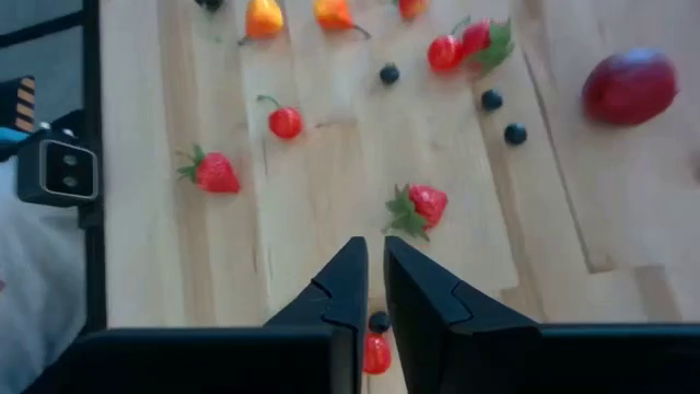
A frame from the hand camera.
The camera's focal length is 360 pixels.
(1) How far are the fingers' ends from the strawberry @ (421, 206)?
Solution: 0.128 metres
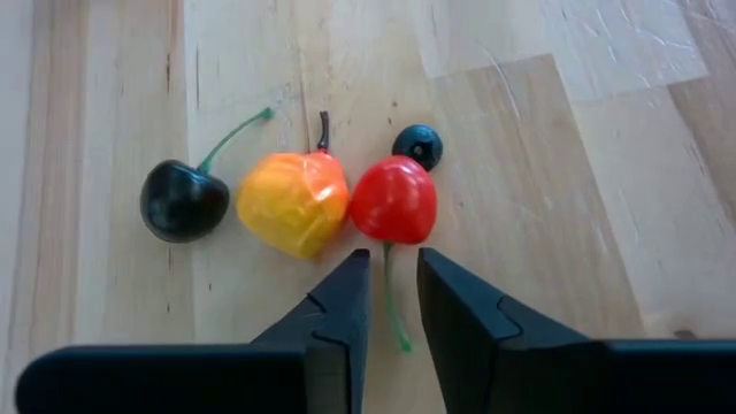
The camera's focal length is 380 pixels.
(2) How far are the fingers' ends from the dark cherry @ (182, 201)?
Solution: 0.068 metres
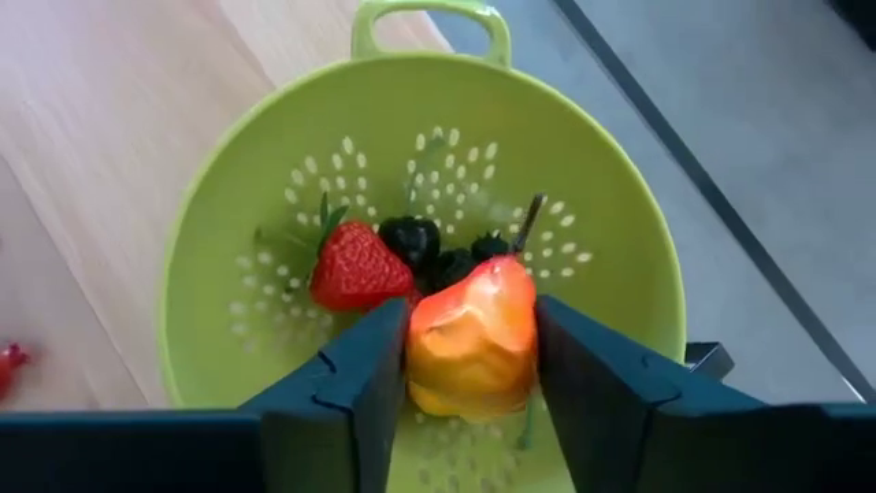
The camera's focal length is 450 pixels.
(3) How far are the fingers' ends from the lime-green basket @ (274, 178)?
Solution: 0.076 metres
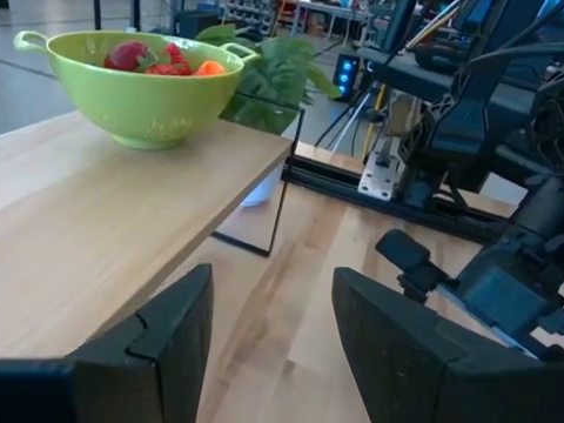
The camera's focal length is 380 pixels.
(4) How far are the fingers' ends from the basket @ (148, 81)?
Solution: 0.182 metres
